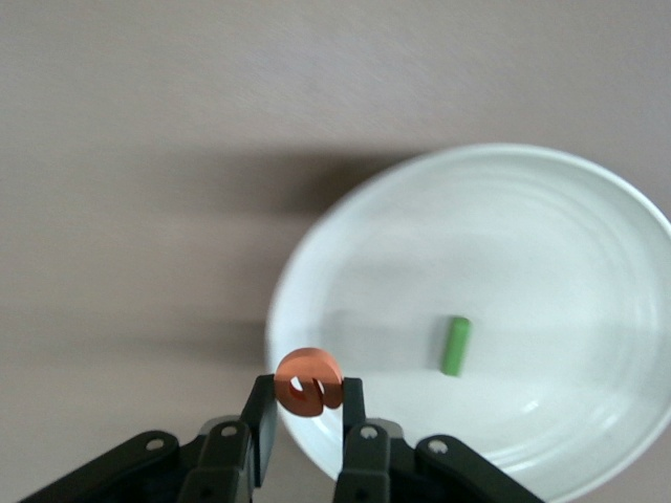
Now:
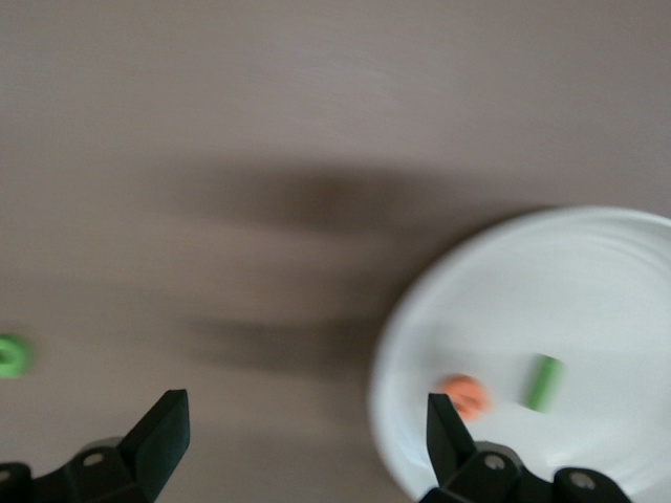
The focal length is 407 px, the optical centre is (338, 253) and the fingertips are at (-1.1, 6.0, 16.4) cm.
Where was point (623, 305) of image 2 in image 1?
[533, 254]
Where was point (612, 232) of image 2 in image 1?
[511, 173]
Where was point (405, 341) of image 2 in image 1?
[293, 315]
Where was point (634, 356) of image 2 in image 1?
[550, 308]
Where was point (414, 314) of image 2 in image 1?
[298, 286]
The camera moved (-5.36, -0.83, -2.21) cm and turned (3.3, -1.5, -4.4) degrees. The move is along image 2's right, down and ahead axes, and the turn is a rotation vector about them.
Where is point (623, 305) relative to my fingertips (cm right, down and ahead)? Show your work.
Same point in image 1: (533, 254)
Lens distortion: small
Corrected for the turn = (533, 254) rotated by (-3.3, 1.5, 4.4) degrees = (545, 293)
Shift in x = 545 - 623 = -78 px
Pixels from centre = 545 - 338 = 207 px
Depth = (focal length * move right - pixels from centre * move ahead) / shift = (407 * (-5.36) - 207 * (-2.21)) / (-78) = (-2181.52 - (-457.47)) / (-78) = -1724.05 / (-78) = 22.1 cm
Right of the camera: about 15.7 cm
Down from the camera: about 2.9 cm
From the fingertips = (right, down, depth) - fingertips = (15.7, 2.9, 22.1) - (-1.1, 6.0, 16.4) = (16.8, -3.1, 5.7) cm
Between the fingers? no
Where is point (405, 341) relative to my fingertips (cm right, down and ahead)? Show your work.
Same point in image 1: (293, 315)
Lens distortion: small
Corrected for the turn = (293, 315) rotated by (-3.3, 1.5, 4.4) degrees = (298, 336)
Shift in x = 298 - 405 = -107 px
Pixels from centre = 298 - 338 = -40 px
Depth = (focal length * move right - pixels from centre * move ahead) / shift = (407 * (-5.36) - (-40) * (-2.21)) / (-107) = (-2181.52 - 88.4) / (-107) = -2269.92 / (-107) = 21.2 cm
Right of the camera = (x - centre x) * depth / focal length = (405 - 338) * 21.2 / 407 = 3.5 cm
Down from the camera = (y - centre y) * depth / focal length = (341 - 253) * 21.2 / 407 = 4.6 cm
From the fingertips = (right, down, depth) - fingertips = (3.5, 4.6, 21.2) - (-1.1, 6.0, 16.4) = (4.6, -1.4, 4.8) cm
Between the fingers? no
